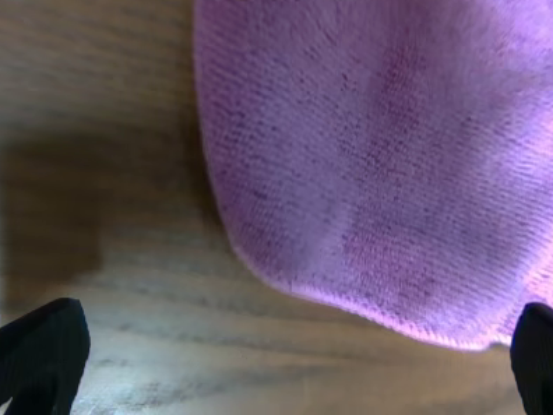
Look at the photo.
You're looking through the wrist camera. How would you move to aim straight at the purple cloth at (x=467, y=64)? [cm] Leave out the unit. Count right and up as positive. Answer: [+5.3, +3.9]
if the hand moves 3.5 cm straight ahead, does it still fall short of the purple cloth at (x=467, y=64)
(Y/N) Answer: Y.
